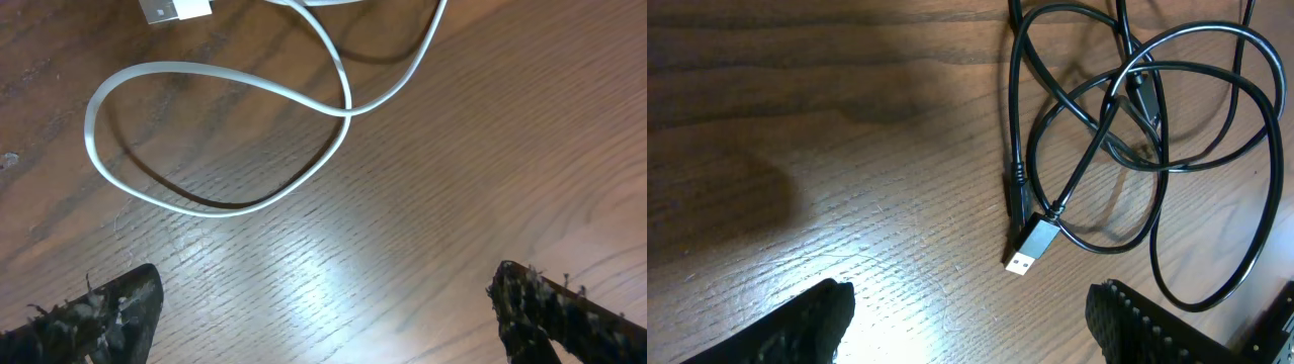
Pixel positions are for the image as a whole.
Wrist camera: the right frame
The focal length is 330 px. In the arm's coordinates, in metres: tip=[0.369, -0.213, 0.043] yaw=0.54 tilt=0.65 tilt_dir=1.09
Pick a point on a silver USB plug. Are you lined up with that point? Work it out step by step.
Silver USB plug: pixel (1030, 248)
Spot straight below the gripper: (902, 247)
Error right in the picture ≈ 0.063 m
Error up in the picture ≈ -0.009 m
Picture right, in the arm's axes = (cos(yaw), sin(yaw)) = (cos(0.54), sin(0.54)) = (0.858, 0.514)
Picture up, in the arm's axes = (-sin(yaw), cos(yaw)) = (-0.514, 0.858)
Move = error right · picture right + error up · picture up = 0.063 · (0.858, 0.514) + (-0.009) · (-0.514, 0.858) = (0.059, 0.025) m
Goal = tip + move = (0.369, -0.213) + (0.059, 0.025) = (0.428, -0.188) m
Distance to move = √(0.059² + 0.025²) = 0.064 m
Lined up (within 0.02 m)? 0.064 ≥ 0.02, so no
